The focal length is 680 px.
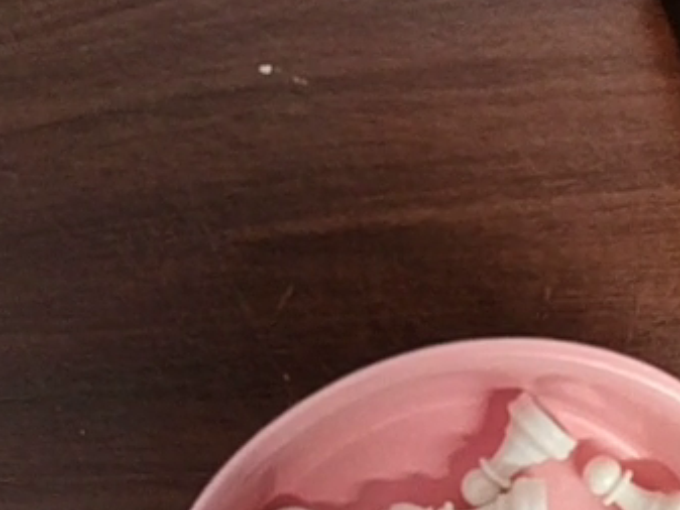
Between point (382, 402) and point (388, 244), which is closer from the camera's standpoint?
point (382, 402)

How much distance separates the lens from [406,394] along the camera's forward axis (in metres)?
0.12

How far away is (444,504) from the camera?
5.19 inches

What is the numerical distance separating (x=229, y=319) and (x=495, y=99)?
82 mm

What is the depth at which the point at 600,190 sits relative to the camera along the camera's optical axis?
0.15 metres

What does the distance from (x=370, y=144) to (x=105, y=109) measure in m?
0.07

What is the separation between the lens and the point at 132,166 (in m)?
0.16

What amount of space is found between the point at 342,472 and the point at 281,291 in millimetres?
43

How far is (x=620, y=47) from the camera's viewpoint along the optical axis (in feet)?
0.52

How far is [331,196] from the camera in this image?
0.515 ft

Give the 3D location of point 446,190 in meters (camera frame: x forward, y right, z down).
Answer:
(0.155, 0.025, -0.015)

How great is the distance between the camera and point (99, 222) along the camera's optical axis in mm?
160

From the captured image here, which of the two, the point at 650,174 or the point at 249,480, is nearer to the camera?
the point at 249,480

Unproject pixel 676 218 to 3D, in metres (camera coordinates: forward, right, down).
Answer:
(0.151, 0.081, -0.010)

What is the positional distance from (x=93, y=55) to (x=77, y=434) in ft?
0.32

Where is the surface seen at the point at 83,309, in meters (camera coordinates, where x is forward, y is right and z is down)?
(0.156, -0.062, 0.013)

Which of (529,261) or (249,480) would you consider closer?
(249,480)

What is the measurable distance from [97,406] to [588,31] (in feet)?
0.50

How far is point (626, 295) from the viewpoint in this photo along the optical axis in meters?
0.15

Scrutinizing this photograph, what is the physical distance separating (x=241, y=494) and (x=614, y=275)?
0.316 ft

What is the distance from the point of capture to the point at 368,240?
15.4cm
